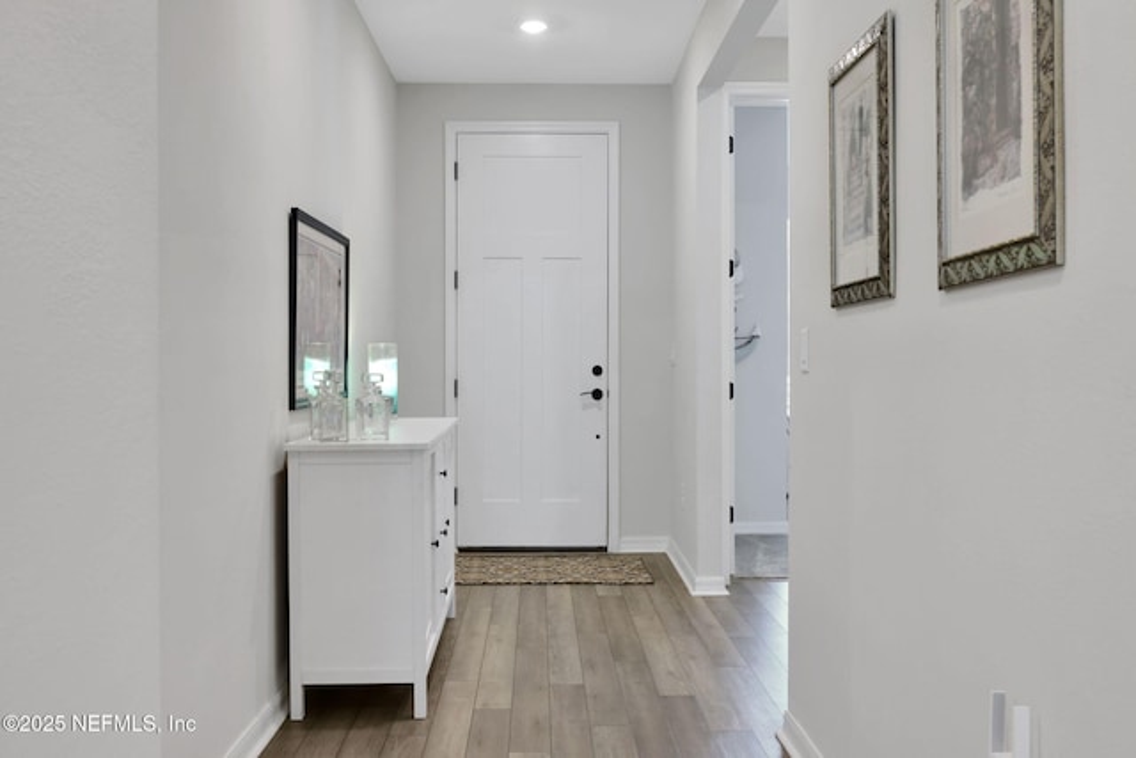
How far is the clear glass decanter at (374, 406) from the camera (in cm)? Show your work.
Opposite edges: (376, 373), (372, 440)
Actual span ≈ 23.1 cm
Apparent span = √((376 − 372)² + (440 − 373)²) = 67 px
Focal length ≈ 860 px
Depth = focal length × actual span ÷ apparent span = 860 × 23.1 ÷ 67 = 296.5 cm
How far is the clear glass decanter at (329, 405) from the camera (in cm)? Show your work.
Opposite edges: (328, 370), (328, 441)
Actual span ≈ 23.3 cm
Apparent span = 441 − 370 = 71 px
Depth = focal length × actual span ÷ apparent span = 860 × 23.3 ÷ 71 = 282.2 cm
